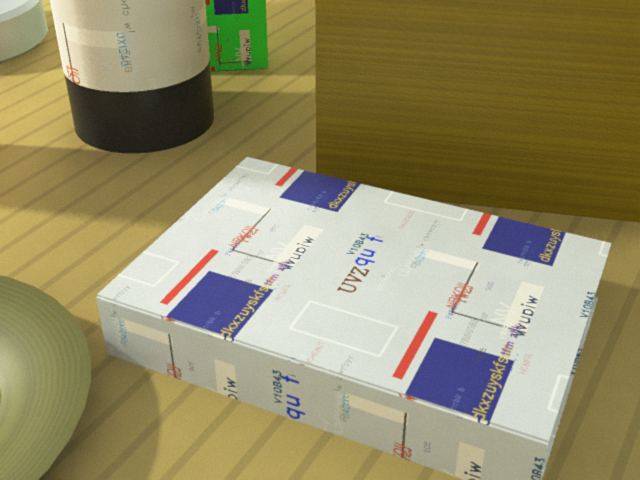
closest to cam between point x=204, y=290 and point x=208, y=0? Going with point x=204, y=290.
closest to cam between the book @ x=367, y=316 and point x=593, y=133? Going with the book @ x=367, y=316.
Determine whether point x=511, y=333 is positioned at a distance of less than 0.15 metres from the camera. No.
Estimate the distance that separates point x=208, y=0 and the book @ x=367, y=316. Approximately 0.320 metres.
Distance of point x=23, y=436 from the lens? About 0.306 metres.
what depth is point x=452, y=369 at 0.305 metres, roughly.
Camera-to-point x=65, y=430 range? I'd say 0.303 metres.
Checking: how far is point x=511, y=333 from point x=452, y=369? Best guess: 0.032 metres.
